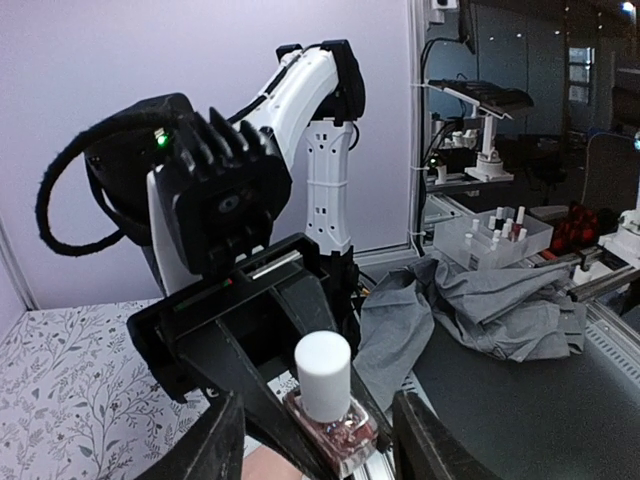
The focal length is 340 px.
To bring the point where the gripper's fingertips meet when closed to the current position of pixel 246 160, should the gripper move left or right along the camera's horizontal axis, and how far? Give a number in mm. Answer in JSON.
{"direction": "left", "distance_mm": 19}

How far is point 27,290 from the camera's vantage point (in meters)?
0.661

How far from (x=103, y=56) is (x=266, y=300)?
2.180 ft

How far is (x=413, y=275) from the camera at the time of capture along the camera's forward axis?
1.922 ft

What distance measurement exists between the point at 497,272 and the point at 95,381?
28.04 inches

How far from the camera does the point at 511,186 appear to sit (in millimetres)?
1193

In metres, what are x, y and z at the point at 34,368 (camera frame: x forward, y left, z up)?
(0.466, 0.544, -0.257)

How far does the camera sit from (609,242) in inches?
25.92

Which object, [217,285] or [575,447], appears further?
[575,447]

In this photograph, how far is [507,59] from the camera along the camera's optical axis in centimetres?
331.7

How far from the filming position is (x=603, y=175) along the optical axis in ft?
3.605

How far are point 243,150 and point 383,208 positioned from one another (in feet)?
2.300

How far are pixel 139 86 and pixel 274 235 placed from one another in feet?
1.380

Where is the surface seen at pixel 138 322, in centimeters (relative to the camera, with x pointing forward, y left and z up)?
(13.2, 7.8, -3.8)

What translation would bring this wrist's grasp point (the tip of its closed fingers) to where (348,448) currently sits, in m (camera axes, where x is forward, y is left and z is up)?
(0.001, -0.010, -0.017)

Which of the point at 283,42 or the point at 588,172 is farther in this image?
the point at 588,172

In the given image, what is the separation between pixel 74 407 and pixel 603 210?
178.1cm

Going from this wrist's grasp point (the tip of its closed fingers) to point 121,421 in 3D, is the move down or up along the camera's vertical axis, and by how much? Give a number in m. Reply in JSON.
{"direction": "down", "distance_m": 0.220}

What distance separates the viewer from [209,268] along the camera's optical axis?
0.378ft

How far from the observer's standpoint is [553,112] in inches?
141.18

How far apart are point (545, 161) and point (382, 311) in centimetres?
301.6

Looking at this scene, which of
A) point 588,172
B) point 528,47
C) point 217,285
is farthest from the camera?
point 528,47

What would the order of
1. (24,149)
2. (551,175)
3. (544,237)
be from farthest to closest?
(551,175), (544,237), (24,149)

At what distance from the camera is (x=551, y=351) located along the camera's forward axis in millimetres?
409

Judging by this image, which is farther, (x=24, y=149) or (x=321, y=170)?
(x=24, y=149)

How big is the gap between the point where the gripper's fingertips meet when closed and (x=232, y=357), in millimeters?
45

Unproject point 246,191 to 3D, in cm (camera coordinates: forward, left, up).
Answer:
(9.7, 2.0, 1.3)
